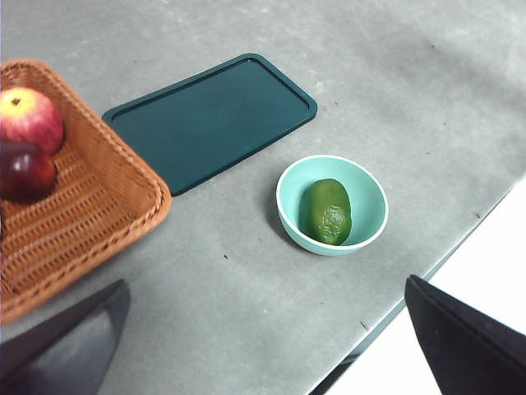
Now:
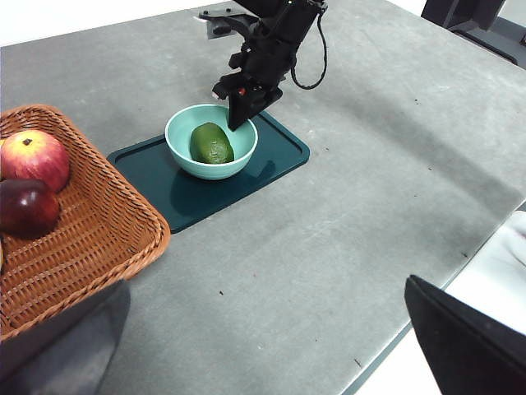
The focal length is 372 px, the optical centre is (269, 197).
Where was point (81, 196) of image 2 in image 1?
[78, 157]
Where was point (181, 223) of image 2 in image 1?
[183, 185]
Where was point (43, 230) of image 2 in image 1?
[41, 194]
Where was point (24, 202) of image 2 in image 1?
[17, 167]
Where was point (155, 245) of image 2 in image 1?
[156, 210]
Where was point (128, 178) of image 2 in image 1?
[125, 139]
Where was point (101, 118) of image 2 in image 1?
[95, 71]
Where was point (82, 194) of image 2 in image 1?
[79, 155]
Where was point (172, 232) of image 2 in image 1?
[173, 195]
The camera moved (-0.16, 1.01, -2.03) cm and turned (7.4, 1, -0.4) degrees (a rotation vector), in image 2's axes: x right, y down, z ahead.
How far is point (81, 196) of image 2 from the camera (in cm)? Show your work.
Same point in image 1: (78, 157)
Lens distortion: small
Corrected for the turn = (78, 157) rotated by (-7.4, -1, 0.4) degrees = (71, 204)
Parallax in x = 71 - 81 = -10 px
Pixels from centre = 71 - 269 = -198 px
Depth = (focal length * move right - pixels from centre * move ahead) / parallax = (372 * (-0.16) - (-198) * (-2.03)) / (-10) = (-59.52 - 401.94) / (-10) = -461.46 / (-10) = 46.1 cm
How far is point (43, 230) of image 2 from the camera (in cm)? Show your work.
Same point in image 1: (41, 194)
Lens distortion: small
Corrected for the turn = (41, 194) rotated by (-7.4, -1, 0.4) degrees = (30, 241)
Parallax in x = 30 - 43 = -13 px
Pixels from centre = 30 - 269 = -239 px
Depth = (focal length * move right - pixels from centre * move ahead) / parallax = (372 * (-0.16) - (-239) * (-2.03)) / (-13) = (-59.52 - 485.17) / (-13) = -544.69 / (-13) = 41.9 cm
